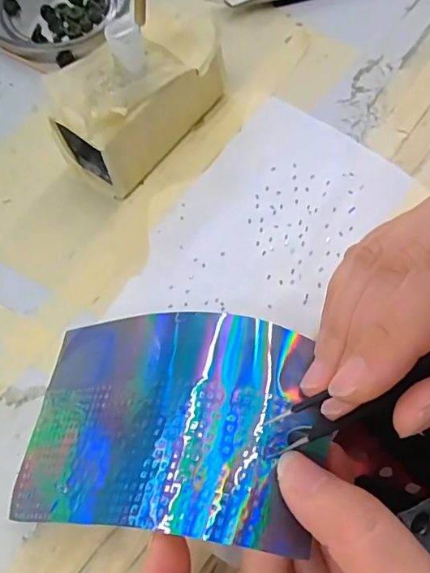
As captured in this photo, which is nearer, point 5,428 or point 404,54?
point 5,428

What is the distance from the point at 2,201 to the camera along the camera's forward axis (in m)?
0.254

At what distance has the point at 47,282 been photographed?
231 millimetres

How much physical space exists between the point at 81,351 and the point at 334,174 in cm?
14.0

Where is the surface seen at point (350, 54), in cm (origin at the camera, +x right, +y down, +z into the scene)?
(7.2, -11.8, 27.6)

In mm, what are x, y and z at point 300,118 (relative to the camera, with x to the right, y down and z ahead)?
(44, -81, 260)

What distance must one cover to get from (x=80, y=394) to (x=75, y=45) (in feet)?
0.622

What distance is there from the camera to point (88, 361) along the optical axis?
196mm

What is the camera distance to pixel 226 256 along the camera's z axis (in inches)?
8.94

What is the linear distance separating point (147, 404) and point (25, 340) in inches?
3.20

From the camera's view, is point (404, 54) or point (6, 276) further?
point (404, 54)

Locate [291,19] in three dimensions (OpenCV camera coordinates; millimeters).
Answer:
(44, -140, 292)

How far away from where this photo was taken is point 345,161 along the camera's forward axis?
24.3 centimetres

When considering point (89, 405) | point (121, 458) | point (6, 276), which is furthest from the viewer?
point (6, 276)

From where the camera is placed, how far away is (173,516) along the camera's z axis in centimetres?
13.3

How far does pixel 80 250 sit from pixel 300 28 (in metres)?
0.168

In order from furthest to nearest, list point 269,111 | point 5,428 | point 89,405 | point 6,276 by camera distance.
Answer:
point 269,111, point 6,276, point 5,428, point 89,405

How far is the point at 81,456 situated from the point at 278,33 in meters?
0.238

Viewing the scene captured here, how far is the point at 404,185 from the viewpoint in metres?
0.233

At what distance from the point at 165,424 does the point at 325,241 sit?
0.379 feet

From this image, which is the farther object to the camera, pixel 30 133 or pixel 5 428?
pixel 30 133

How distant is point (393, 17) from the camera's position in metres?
0.286

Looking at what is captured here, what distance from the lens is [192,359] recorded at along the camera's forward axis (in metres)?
0.167
